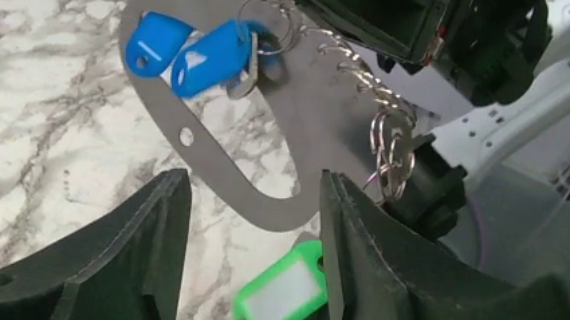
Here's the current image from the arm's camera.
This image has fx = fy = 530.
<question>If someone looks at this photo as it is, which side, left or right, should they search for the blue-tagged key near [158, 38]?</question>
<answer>left</answer>
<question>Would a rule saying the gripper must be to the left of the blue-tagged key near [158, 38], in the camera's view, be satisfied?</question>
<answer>no</answer>
